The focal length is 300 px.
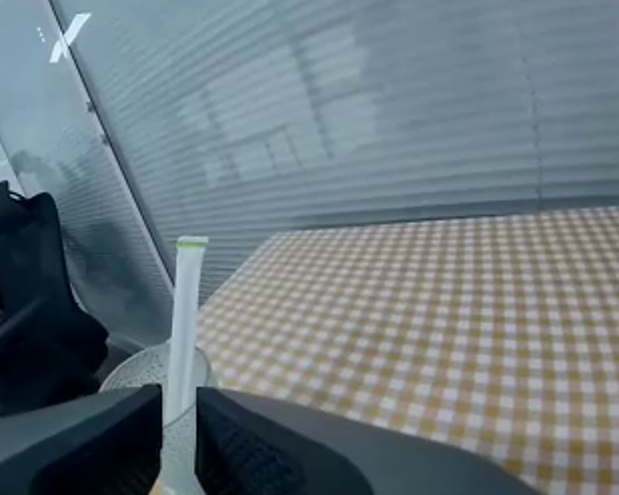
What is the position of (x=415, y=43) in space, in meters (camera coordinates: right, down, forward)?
(0.168, -0.275, 0.402)

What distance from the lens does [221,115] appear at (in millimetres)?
562

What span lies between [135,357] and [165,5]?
2.151 feet

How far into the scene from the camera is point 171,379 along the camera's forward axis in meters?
0.170

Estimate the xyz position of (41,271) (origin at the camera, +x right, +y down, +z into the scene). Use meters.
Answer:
(-0.914, 0.094, 0.769)

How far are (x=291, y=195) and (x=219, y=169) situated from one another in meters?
0.174

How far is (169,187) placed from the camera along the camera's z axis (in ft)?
2.352

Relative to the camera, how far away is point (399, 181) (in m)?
0.516

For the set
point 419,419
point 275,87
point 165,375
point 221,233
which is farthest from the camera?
point 221,233

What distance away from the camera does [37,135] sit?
2.781 feet

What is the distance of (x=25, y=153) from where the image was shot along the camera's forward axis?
962 mm

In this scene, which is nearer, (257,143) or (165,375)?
(165,375)

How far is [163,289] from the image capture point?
980 mm

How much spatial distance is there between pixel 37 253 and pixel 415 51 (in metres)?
1.181

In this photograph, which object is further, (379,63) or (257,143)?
(257,143)

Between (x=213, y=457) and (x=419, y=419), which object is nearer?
(x=213, y=457)

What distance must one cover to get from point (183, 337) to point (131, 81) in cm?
70.1

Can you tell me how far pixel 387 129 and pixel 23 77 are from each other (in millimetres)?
1275

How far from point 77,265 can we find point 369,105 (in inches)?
62.93

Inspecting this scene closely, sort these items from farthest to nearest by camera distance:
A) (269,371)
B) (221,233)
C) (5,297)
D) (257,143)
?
(5,297), (221,233), (257,143), (269,371)

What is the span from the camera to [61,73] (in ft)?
2.065

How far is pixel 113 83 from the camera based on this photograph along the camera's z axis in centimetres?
60.0

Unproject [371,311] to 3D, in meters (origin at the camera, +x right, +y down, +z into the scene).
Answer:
(0.067, 0.067, 0.336)
